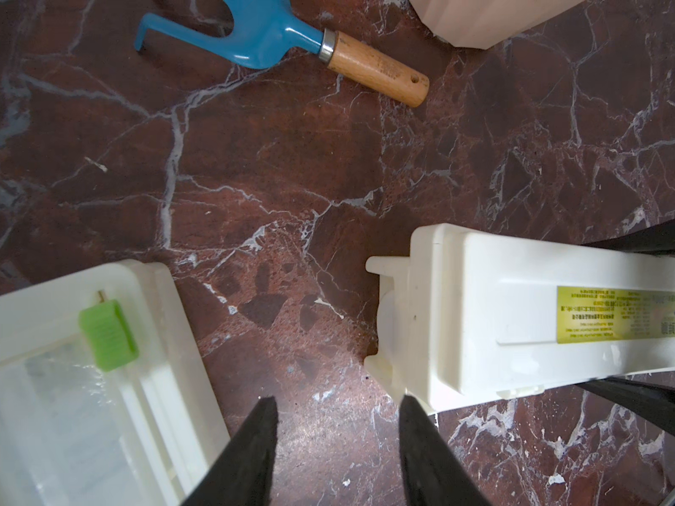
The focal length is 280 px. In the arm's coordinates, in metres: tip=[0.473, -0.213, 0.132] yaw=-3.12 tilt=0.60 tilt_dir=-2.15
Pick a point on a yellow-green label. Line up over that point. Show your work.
Yellow-green label: pixel (598, 313)
Going straight down, the gripper lands at: (278, 329)
Error right in the picture ≈ 0.162 m
Error up in the picture ≈ 0.018 m
Picture right, in the arm's axes = (cos(yaw), sin(yaw)) = (cos(-3.12), sin(-3.12)) = (-1.000, -0.022)
Picture up, in the arm's axes = (-sin(yaw), cos(yaw)) = (0.022, -1.000)
Move = error right · picture right + error up · picture up = 0.162 · (-1.000, -0.022) + 0.018 · (0.022, -1.000) = (-0.162, -0.022) m
New position = tip + move = (0.473, -0.213) + (-0.162, -0.022) = (0.311, -0.235) m
Length of the move = √((-0.162)² + (-0.022)²) = 0.163 m
Lined up already (within 0.02 m)? 0.163 ≥ 0.02, so no
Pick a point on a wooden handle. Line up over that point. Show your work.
Wooden handle: pixel (356, 60)
Going straight down, the gripper lands at: (278, 329)
Error right in the picture ≈ 0.049 m
Error up in the picture ≈ 0.177 m
Picture right, in the arm's axes = (cos(yaw), sin(yaw)) = (cos(-3.12), sin(-3.12)) = (-1.000, -0.022)
Picture up, in the arm's axes = (-sin(yaw), cos(yaw)) = (0.022, -1.000)
Move = error right · picture right + error up · picture up = 0.049 · (-1.000, -0.022) + 0.177 · (0.022, -1.000) = (-0.045, -0.178) m
New position = tip + move = (0.473, -0.213) + (-0.045, -0.178) = (0.428, -0.391) m
Length of the move = √((-0.045)² + (-0.178)²) = 0.184 m
Lined up already (within 0.02 m)? 0.184 ≥ 0.02, so no
